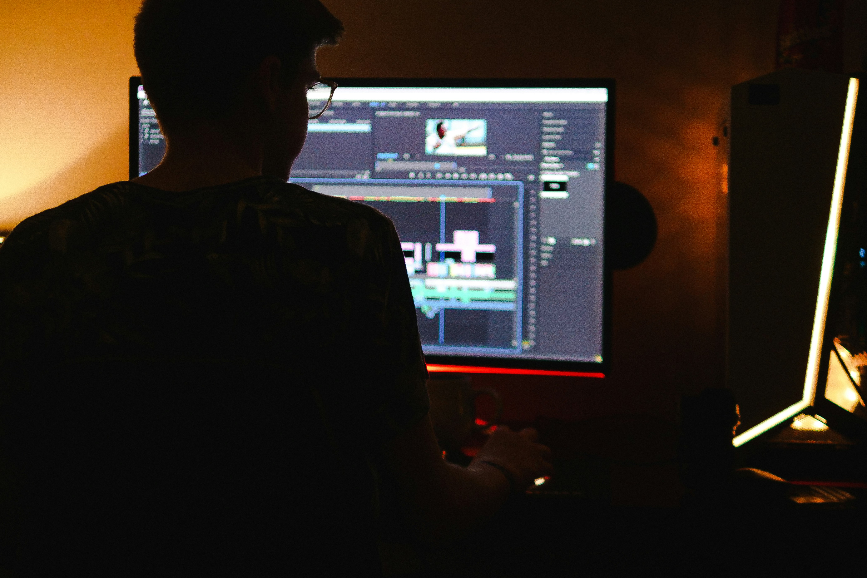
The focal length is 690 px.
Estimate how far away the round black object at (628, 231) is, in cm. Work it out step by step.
Edge pixels: (621, 182), (620, 270)
Actual size ≈ 15.8 cm
Size in pixels = √((621 - 620)² + (270 - 182)²) = 88 px
Distance = focal length × actual size / size in pixels = 690 × 15.8 / 88 = 123.9 cm
